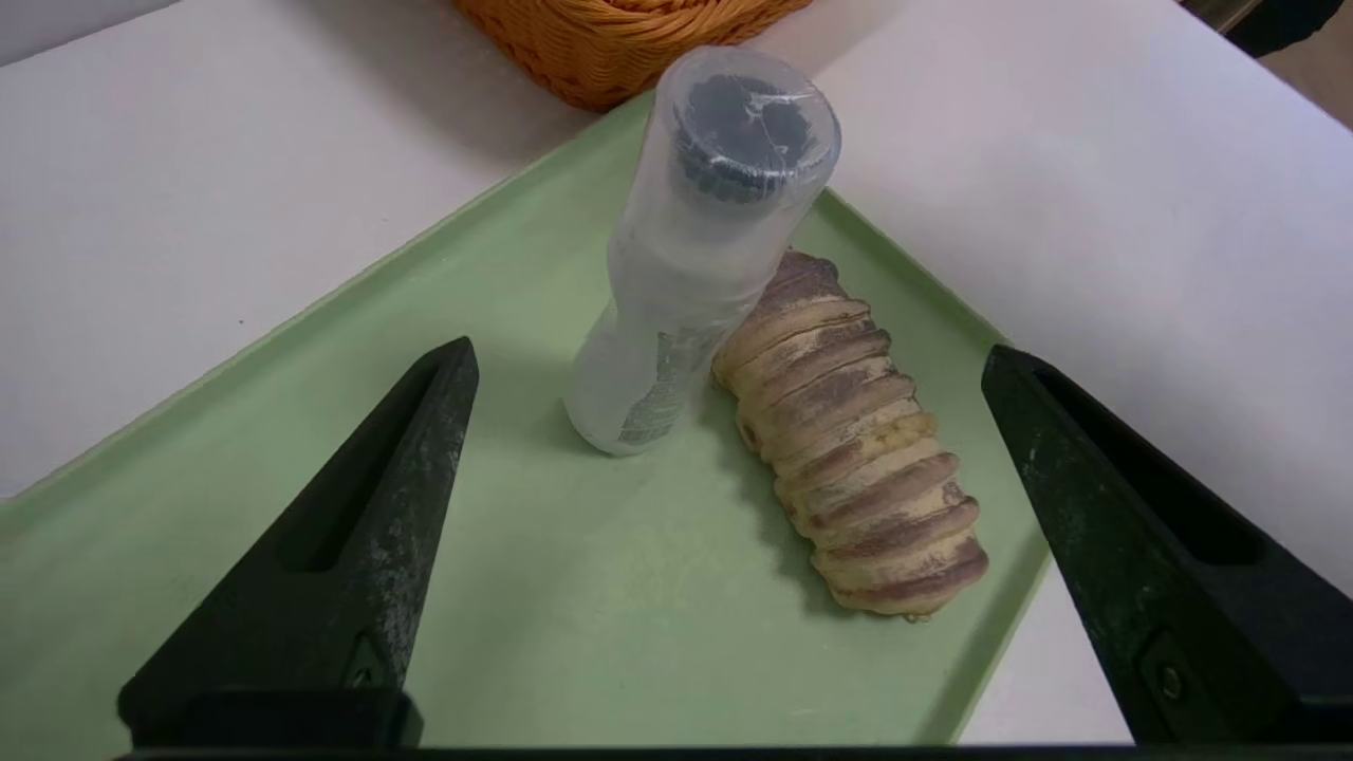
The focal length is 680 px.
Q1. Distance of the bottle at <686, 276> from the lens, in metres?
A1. 0.152 metres

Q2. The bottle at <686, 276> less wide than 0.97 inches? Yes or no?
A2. No

